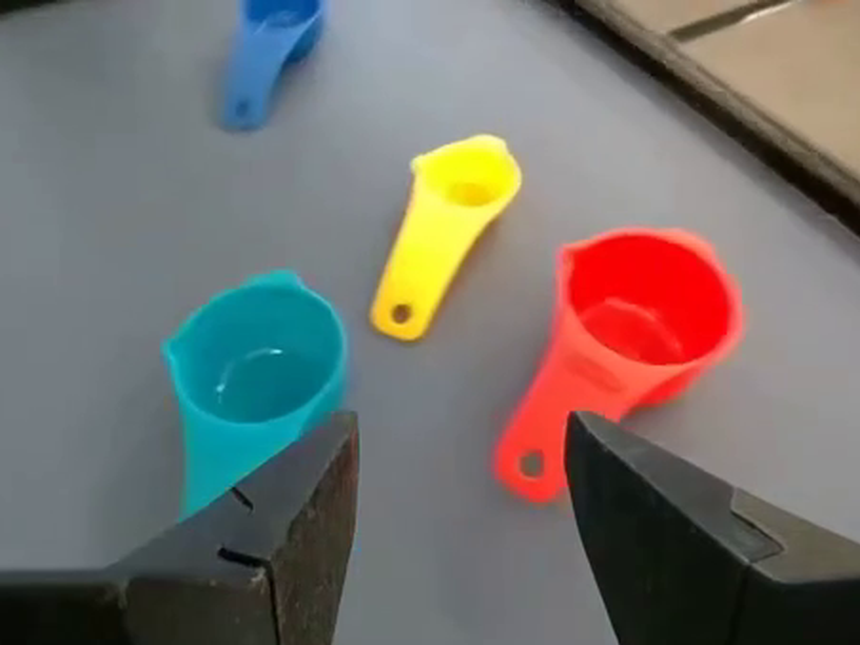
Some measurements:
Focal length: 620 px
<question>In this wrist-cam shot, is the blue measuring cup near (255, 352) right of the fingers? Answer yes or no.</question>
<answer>No</answer>
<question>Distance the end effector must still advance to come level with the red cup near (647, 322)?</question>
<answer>Around 19.9 centimeters</answer>
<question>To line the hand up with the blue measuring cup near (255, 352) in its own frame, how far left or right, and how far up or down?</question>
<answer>Left by 8.9 centimeters, down by 5.4 centimeters</answer>
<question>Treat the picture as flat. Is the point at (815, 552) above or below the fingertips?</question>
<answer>Below</answer>
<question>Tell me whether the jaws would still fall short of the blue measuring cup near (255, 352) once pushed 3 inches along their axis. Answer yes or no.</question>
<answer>Yes</answer>
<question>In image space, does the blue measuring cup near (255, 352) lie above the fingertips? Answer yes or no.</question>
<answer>Yes</answer>
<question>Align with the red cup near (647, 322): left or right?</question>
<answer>Right</answer>
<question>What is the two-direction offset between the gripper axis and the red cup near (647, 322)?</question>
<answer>Right by 10.5 centimeters, down by 4.3 centimeters</answer>
